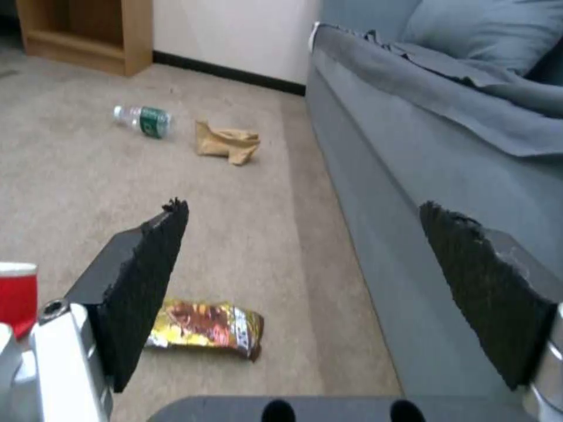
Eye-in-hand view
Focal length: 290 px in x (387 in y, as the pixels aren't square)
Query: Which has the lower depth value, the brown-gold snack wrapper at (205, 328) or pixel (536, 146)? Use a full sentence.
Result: Of the brown-gold snack wrapper at (205, 328) and pixel (536, 146), the lower depth value goes to pixel (536, 146).
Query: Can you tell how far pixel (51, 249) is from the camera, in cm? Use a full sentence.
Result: The camera sees pixel (51, 249) at a depth of 45.8 centimetres.
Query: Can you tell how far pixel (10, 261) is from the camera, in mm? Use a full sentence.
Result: From the lens, pixel (10, 261) is about 426 millimetres away.
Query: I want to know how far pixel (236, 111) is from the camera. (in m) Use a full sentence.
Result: In this image, the depth of pixel (236, 111) is roughly 1.162 metres.
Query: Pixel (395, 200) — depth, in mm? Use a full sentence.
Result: From the viewpoint of this photo, pixel (395, 200) is 439 millimetres away.
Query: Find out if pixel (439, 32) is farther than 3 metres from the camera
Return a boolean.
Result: false
